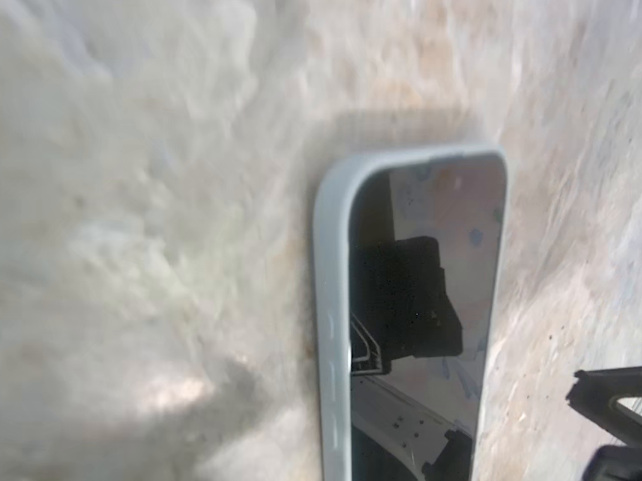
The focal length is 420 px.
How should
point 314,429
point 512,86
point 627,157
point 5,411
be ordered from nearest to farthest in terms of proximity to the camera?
point 5,411 → point 314,429 → point 512,86 → point 627,157

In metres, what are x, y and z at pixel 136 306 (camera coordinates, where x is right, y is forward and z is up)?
(-0.033, 0.077, -0.012)

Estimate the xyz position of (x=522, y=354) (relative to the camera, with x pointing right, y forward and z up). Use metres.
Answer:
(0.102, 0.201, -0.054)

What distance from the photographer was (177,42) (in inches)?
3.02

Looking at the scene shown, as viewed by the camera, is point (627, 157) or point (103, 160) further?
point (627, 157)

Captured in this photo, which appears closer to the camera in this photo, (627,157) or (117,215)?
(117,215)

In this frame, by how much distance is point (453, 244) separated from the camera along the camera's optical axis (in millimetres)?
122

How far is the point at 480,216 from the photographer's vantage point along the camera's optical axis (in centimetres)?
12.8

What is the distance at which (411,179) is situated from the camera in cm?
10.5

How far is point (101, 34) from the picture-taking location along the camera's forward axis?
0.070 metres

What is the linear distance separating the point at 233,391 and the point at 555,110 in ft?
0.536

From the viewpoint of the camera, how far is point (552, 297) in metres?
0.214

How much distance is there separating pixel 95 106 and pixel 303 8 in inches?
1.74

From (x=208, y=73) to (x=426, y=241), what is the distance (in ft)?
0.211

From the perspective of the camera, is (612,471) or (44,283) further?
(612,471)

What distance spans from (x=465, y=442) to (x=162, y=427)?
119 millimetres

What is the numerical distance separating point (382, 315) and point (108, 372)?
0.203 ft

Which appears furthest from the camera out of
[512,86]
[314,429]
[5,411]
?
[512,86]

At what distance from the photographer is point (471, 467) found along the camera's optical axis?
0.528ft

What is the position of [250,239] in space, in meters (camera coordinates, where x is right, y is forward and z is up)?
(-0.014, 0.091, -0.001)

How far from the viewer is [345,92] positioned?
101mm

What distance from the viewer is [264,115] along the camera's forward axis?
0.089m

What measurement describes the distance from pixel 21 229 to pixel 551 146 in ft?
0.603
